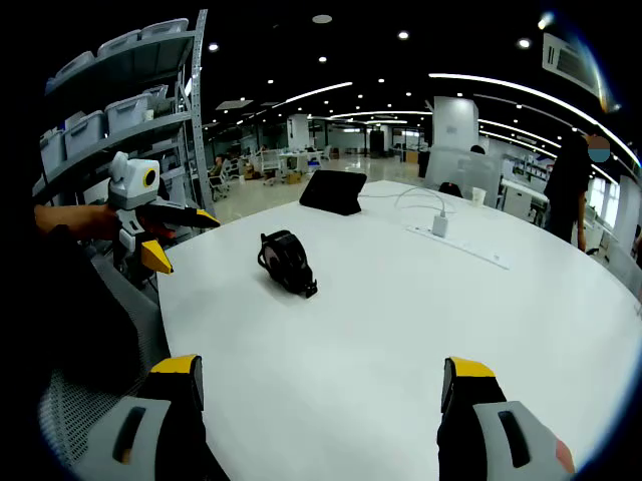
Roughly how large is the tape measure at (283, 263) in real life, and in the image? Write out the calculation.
Physical size: about 10.3 cm
Edges: (273, 233), (295, 294)
Size in the image = sqrt((295 - 273)^2 + (294 - 233)^2) = 65 px
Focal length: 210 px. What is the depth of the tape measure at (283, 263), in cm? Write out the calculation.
Distance = focal length * physical size / size in the image = 210 * 10.3 / 65 = 33.3 cm
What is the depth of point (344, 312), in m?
0.292
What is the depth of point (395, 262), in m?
0.397
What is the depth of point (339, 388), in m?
0.191
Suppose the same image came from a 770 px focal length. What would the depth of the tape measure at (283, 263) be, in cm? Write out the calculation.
Distance = focal length * physical size / size in the image = 770 * 10.3 / 65 = 122.0 cm
